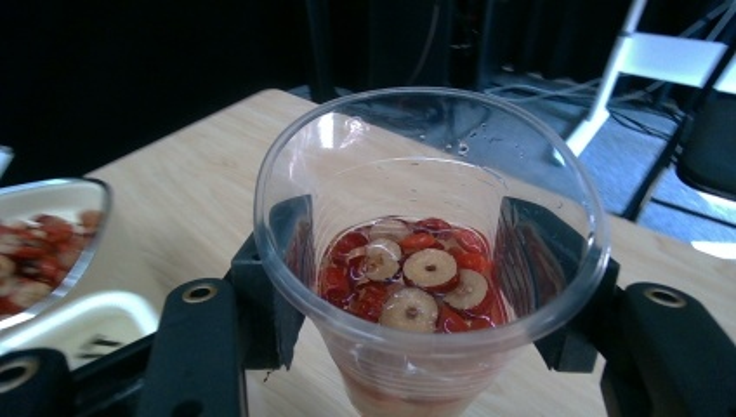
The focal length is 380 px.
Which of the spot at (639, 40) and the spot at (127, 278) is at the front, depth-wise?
the spot at (127, 278)

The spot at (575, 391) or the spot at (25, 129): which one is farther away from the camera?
the spot at (25, 129)

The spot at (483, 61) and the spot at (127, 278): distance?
approx. 1.52 m

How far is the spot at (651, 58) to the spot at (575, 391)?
approx. 1.66 m

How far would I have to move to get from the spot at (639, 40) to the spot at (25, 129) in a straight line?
approx. 2.08 m

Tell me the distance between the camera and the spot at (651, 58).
approx. 1.44 m

